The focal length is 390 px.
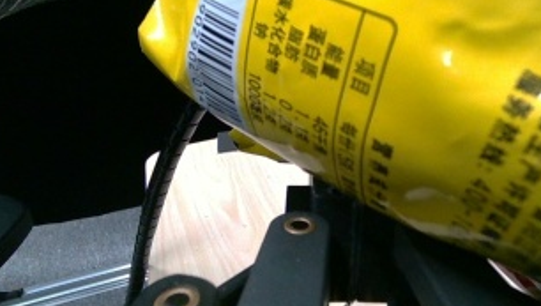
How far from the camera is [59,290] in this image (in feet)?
3.777

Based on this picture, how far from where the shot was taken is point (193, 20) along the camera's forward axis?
6.9 centimetres

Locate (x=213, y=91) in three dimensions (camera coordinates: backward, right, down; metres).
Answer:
(-0.073, -0.011, -0.012)

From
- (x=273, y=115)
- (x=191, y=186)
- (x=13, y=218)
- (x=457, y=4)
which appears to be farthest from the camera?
(x=191, y=186)

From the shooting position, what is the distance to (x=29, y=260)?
1.277 m

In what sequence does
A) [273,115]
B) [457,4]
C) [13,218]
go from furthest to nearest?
[13,218]
[273,115]
[457,4]

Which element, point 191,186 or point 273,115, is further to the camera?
point 191,186

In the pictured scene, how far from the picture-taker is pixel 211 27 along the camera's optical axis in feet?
0.220

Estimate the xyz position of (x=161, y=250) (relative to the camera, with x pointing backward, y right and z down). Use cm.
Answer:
(-29.7, -8.0, 7.2)

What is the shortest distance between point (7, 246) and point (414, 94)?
11.88 inches

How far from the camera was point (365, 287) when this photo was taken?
8.2 cm

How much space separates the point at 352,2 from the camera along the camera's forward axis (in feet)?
0.173

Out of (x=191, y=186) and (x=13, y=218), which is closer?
(x=13, y=218)

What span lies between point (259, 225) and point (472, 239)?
10.27 inches

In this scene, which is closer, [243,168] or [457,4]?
[457,4]

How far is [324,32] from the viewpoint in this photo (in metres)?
0.056

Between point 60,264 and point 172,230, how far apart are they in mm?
1129

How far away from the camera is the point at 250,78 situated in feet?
0.217

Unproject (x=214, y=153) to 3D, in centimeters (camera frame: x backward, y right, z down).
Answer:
(-41.8, -5.8, 0.0)

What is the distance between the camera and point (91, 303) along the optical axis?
3.626ft

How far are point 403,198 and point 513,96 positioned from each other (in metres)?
0.023

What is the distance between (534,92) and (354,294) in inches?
2.21
